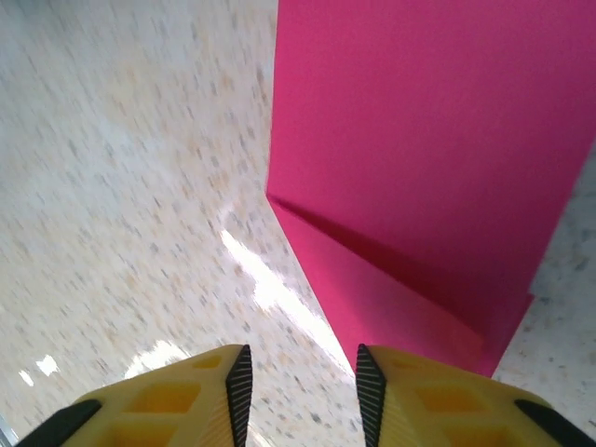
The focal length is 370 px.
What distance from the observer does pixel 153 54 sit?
160 mm

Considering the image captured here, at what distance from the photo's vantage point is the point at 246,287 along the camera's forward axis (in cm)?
15.4

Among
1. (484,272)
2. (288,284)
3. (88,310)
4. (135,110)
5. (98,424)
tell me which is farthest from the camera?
(88,310)

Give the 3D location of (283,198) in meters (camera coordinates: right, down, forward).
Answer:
(-0.006, -0.011, 0.142)

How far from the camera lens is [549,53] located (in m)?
0.096

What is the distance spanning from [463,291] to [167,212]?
12.7 cm

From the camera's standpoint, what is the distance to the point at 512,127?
10.2 cm

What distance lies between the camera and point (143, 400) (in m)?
0.066

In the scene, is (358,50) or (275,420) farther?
(275,420)

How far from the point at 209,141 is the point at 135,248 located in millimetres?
67

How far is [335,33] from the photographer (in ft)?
0.398

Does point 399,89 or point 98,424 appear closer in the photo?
point 98,424

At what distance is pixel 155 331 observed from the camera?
7.01 inches

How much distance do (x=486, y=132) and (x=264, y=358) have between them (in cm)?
11.8

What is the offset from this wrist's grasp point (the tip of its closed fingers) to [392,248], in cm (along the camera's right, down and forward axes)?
(2.9, -2.8, 2.7)

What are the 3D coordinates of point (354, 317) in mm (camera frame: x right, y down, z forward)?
(19, 32, 129)

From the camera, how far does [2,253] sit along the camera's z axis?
22.5cm

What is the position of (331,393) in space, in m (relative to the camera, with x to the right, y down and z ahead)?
(0.013, 0.065, 0.143)

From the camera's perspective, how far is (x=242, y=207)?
0.150 metres

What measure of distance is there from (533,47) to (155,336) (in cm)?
18.7

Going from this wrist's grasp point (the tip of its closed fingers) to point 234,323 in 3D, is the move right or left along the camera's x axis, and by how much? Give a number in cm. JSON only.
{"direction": "left", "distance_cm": 3.0}

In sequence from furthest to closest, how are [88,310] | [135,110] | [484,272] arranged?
[88,310]
[135,110]
[484,272]

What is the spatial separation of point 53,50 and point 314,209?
0.166 metres

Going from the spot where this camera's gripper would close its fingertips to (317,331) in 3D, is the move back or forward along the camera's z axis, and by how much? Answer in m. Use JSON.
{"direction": "forward", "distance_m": 0.049}

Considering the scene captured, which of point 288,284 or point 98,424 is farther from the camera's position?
point 288,284

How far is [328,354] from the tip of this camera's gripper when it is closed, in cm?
5.2

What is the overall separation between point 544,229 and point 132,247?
170mm
